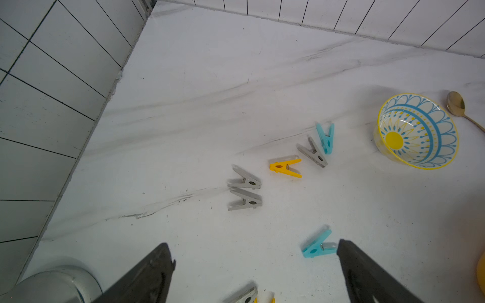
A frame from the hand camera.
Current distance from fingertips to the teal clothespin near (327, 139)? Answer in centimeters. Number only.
26.2
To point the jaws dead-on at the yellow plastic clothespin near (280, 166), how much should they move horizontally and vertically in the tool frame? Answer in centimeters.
right 5.3 / down 6.6
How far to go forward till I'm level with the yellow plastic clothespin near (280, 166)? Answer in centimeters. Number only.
19.0
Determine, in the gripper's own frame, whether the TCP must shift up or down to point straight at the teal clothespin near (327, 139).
down
